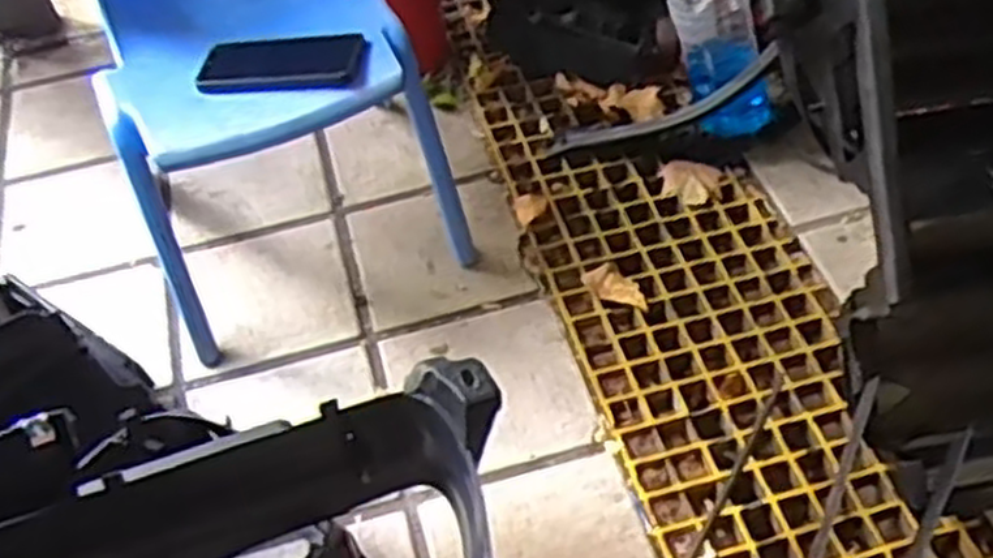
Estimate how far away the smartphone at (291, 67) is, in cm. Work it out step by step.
Edges: (198, 73), (363, 61)
True size across the line of sight ≈ 16.4 cm
Apparent size = √((363 − 198)² + (73 − 61)²) = 165 px
Focal length ≈ 1040 px
Depth = focal length × true size ÷ apparent size = 1040 × 16.4 ÷ 165 = 103.4 cm
